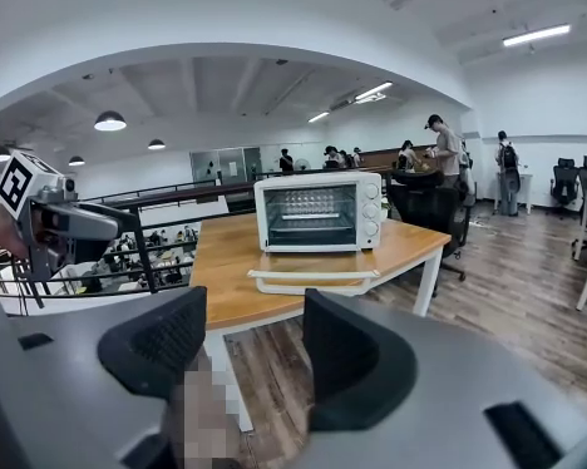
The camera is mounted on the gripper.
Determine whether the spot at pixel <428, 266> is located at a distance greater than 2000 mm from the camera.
No.
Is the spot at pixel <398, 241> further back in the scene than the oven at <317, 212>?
No.
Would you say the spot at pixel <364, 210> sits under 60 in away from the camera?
Yes.
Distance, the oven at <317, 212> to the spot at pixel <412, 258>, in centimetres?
44.1 cm.
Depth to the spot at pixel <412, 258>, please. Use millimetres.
633 mm.
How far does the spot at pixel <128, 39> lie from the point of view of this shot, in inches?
23.6 in.
